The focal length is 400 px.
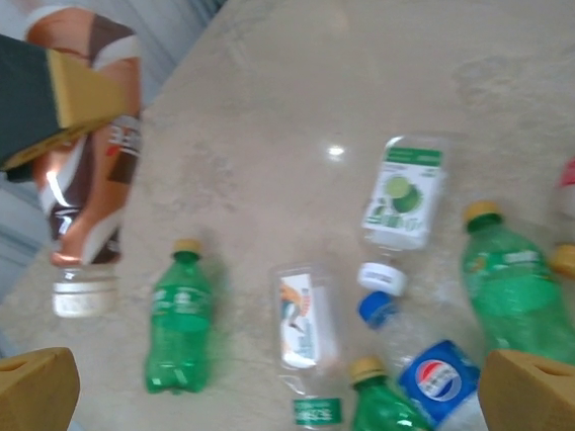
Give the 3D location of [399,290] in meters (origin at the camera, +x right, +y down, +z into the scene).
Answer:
(0.098, 0.066, 0.351)

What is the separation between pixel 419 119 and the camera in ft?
1.499

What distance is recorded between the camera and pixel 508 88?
43.5 centimetres

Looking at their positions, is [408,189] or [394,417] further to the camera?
[408,189]

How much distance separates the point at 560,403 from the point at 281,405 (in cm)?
33.3

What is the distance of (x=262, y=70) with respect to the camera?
59.8 cm

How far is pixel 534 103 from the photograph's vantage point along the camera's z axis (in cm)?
41.6

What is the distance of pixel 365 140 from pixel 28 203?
538 mm

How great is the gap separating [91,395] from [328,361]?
0.971 feet

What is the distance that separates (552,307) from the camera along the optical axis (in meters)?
0.283

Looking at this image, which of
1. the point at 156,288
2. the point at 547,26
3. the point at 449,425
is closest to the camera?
the point at 449,425

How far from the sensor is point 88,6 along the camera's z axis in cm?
60.2

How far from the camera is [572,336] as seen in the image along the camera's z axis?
0.887 feet

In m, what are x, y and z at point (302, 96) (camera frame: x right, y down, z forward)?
(0.020, -0.160, 0.541)

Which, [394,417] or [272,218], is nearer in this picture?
[394,417]

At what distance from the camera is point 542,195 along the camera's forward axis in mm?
370

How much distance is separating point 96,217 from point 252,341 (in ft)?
0.801

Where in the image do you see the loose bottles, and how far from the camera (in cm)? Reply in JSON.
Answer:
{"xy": [515, 297], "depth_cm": 29.1}
